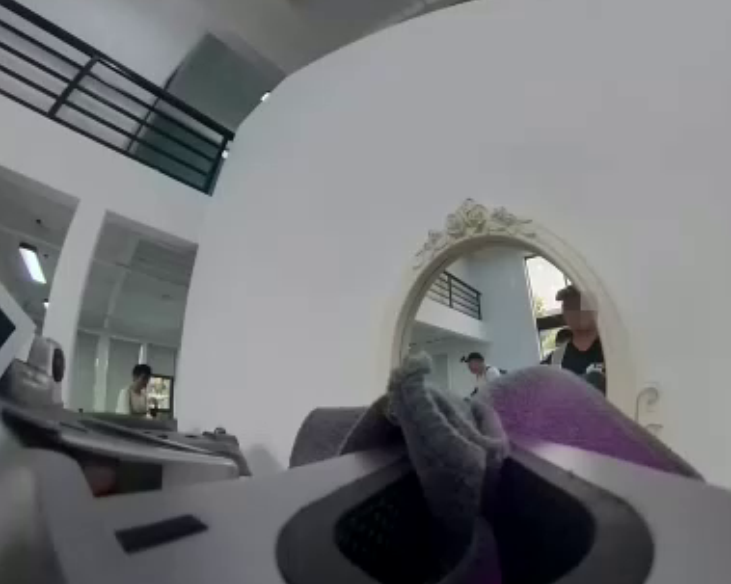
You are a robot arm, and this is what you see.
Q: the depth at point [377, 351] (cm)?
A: Around 72.2 centimeters.
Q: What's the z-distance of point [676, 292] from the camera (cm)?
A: Around 29.3 centimeters.
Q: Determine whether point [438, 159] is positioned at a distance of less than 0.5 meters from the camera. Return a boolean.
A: False
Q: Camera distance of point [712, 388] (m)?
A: Around 0.221 meters.
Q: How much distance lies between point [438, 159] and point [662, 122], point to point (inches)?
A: Around 22.0 inches.
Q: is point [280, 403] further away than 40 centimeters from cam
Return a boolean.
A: True
